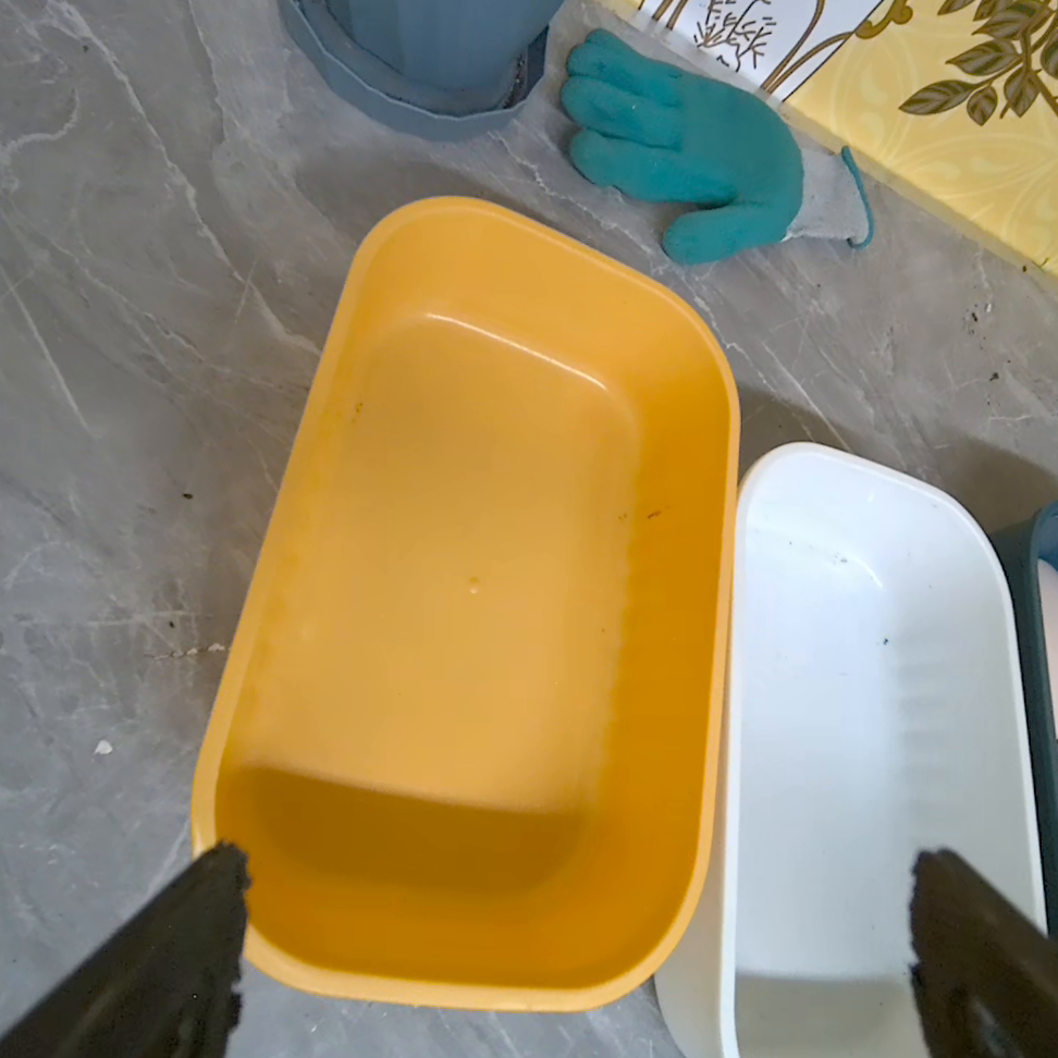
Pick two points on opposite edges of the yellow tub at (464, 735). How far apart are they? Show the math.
Real size ≈ 24.7 cm
Edge pixels: (402, 1003), (601, 256)
Size in the image = √((601 - 402)² + (1003 - 256)²) = 773 px
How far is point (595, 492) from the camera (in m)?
0.336
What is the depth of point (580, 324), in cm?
32.4
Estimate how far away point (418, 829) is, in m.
0.266
